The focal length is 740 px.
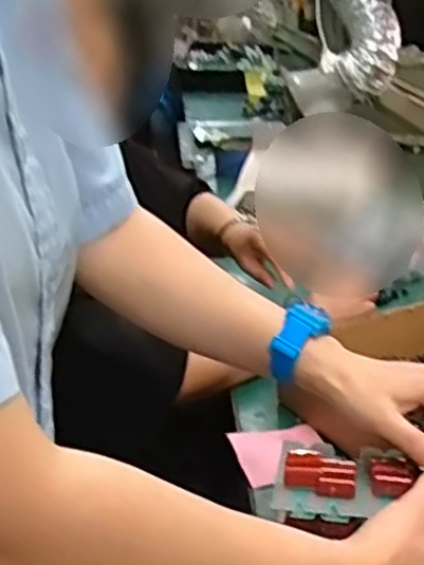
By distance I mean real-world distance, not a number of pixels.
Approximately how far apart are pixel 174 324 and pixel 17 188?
0.218 meters

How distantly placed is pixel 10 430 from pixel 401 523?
0.249m

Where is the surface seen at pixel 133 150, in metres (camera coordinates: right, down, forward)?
(-0.101, -0.170, 1.078)

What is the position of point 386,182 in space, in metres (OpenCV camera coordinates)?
(0.297, -0.165, 1.279)

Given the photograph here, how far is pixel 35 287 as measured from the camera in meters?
0.429

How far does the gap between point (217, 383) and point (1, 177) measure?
427mm

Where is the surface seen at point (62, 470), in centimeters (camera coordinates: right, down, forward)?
(-6.0, 7.6, 29.5)

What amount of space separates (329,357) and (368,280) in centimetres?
52.3

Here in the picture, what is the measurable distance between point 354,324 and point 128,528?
1.732 feet

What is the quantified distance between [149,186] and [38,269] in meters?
0.675

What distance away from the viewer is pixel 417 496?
1.441 ft

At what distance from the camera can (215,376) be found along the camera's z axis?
0.766 metres

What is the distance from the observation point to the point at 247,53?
8.750ft

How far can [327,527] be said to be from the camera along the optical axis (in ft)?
1.492

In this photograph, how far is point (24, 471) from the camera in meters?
0.285

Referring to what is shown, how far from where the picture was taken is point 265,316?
24.74 inches

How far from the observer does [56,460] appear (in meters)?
0.294

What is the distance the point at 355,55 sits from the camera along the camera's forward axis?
1.748 metres
